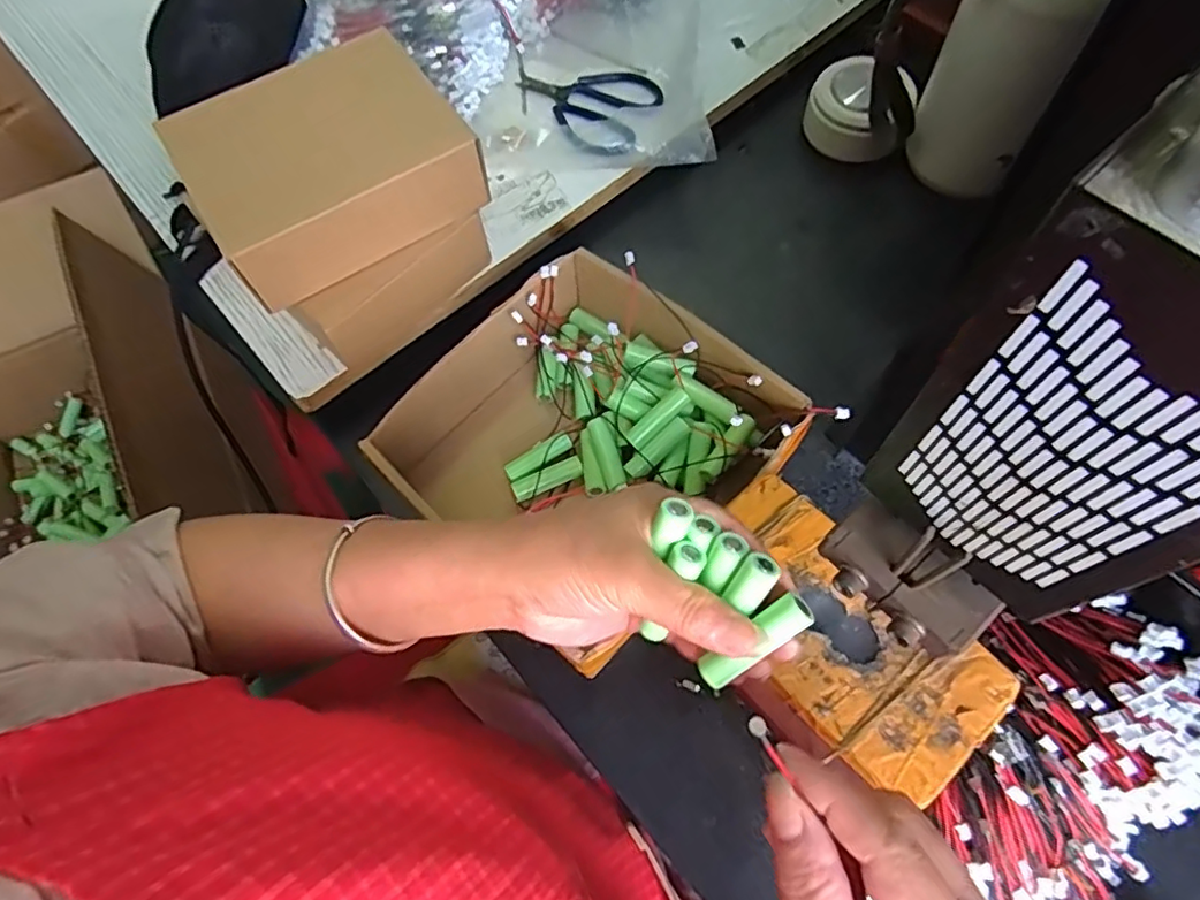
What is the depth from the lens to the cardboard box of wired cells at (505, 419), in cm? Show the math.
Edge pixels: (364, 455), (823, 513)
Real size across the line of sight ≈ 30.1 cm
Apparent size = √((823 − 364)² + (513 − 455)²) = 463 px
Focal length ≈ 680 px
Distance from the camera = focal length × real size ÷ apparent size = 680 × 30.1 ÷ 463 = 44.2 cm
